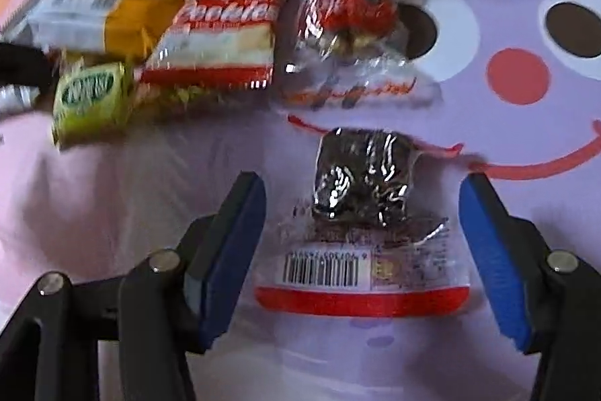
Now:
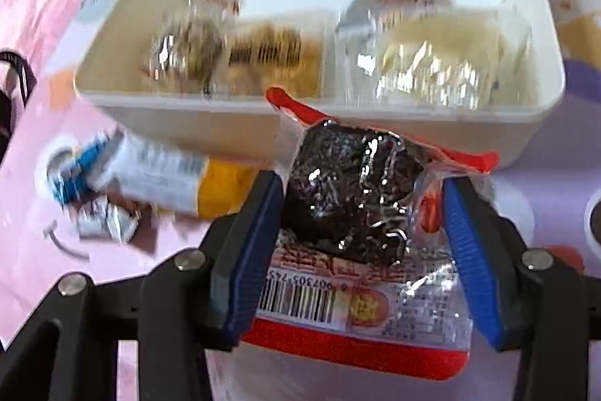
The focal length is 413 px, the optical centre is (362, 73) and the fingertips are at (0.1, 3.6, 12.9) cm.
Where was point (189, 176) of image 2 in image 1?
[100, 9]
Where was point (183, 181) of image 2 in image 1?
[93, 13]
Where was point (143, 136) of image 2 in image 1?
out of view
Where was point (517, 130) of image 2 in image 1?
out of view
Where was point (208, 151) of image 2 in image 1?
out of view
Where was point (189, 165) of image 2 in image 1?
[102, 3]
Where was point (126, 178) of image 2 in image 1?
[38, 22]
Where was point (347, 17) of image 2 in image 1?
out of view
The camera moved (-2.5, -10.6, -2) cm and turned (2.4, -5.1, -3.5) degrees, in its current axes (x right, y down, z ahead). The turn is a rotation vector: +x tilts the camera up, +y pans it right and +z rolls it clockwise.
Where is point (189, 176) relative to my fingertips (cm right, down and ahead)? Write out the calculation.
In image 1: (100, 9)
Lens distortion: too large to triangulate
Depth by eye ≈ 24.9 cm
Right of the camera ≈ -11.3 cm
Down from the camera ≈ 6.7 cm
From the fingertips = (right, down, depth) - fingertips = (-11.3, 6.7, 24.9) - (0.1, 3.6, 12.9) = (-11.4, 3.1, 12.0) cm
Is that point where the fingertips would close? no
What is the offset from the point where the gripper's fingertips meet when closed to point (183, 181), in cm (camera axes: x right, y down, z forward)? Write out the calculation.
In image 1: (93, 13)
Lens distortion: too large to triangulate
Depth by eye ≈ 24.4 cm
Right of the camera ≈ -11.6 cm
Down from the camera ≈ 7.0 cm
From the fingertips = (right, down, depth) - fingertips = (-11.6, 7.0, 24.4) - (0.1, 3.6, 12.9) = (-11.7, 3.4, 11.5) cm
Is that point where the fingertips would close? no
